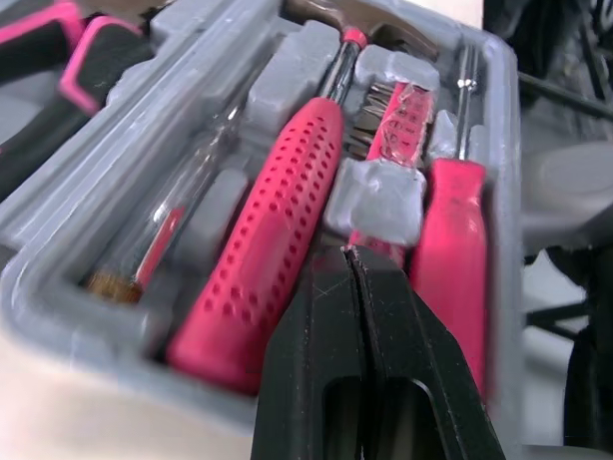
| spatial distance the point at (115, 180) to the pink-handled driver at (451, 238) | 0.09 m |
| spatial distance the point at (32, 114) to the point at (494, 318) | 0.14 m |
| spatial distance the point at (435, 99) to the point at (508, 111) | 0.03 m |
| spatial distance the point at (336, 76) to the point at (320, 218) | 0.07 m |
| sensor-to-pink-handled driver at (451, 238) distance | 0.11 m |
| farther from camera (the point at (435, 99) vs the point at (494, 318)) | The point at (435, 99) |
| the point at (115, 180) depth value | 0.10 m |
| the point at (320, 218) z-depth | 0.12 m |
